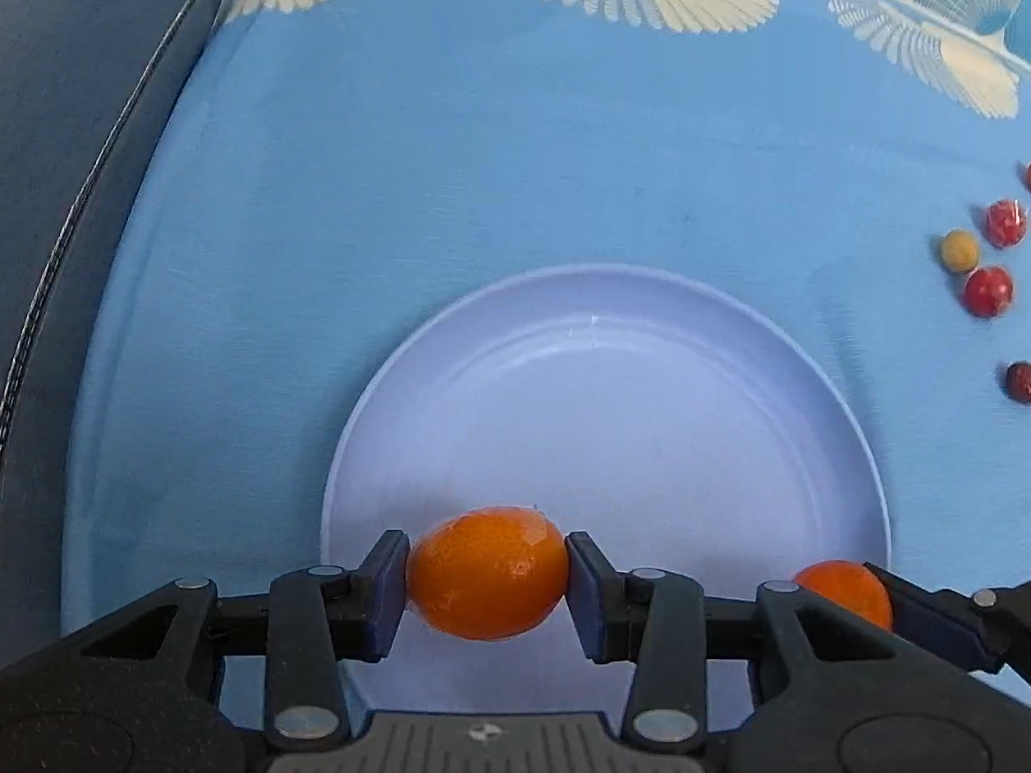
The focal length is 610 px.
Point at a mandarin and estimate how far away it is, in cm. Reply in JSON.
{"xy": [487, 576], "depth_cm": 12.6}
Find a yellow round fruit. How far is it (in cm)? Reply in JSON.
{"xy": [960, 254], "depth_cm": 26.0}
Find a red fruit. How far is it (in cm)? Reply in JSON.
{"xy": [988, 291], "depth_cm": 24.7}
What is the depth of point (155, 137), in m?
0.259
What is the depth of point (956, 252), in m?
0.262
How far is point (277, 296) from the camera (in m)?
0.232
